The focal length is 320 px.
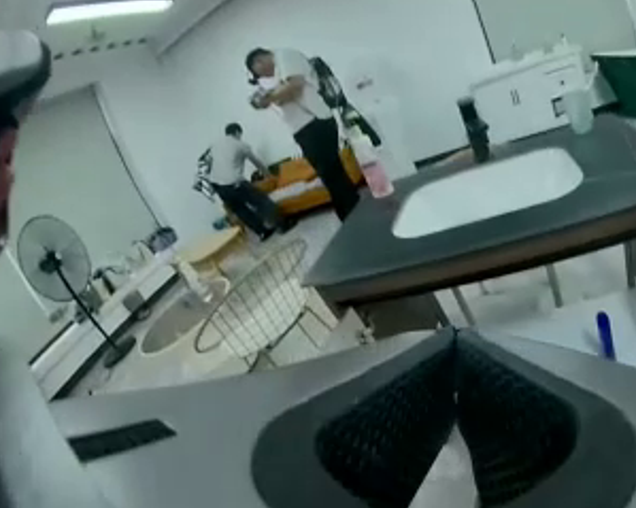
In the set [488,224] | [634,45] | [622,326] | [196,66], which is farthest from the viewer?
[196,66]

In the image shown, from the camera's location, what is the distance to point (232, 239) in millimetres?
2700

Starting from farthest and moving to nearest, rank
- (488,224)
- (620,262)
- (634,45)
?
1. (634,45)
2. (620,262)
3. (488,224)

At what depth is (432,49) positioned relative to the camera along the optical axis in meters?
2.587

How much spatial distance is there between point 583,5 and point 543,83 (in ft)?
3.399

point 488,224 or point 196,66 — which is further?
point 196,66

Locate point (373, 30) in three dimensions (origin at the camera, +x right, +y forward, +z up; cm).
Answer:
(39.3, 275.4, 222.0)

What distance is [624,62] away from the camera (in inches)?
52.18

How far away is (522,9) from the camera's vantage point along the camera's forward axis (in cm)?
193.3

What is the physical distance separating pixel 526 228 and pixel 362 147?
21.08 inches

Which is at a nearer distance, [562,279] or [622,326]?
[622,326]

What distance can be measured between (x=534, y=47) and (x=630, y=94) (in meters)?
1.053

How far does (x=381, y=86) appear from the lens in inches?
119.11

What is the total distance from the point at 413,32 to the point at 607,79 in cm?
194.1

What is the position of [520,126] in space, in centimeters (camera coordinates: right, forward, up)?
(165.0, 217.2, 106.1)

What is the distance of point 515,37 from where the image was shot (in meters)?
2.113

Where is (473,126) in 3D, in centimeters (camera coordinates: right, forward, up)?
(39.0, 72.3, 33.2)

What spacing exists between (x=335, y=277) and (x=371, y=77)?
279.3cm

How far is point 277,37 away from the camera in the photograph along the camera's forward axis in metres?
3.258

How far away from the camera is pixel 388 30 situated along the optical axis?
2686 mm

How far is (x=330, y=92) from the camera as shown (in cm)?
228.1

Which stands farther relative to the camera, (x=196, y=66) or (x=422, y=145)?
(x=196, y=66)

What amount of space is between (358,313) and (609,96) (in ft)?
10.347
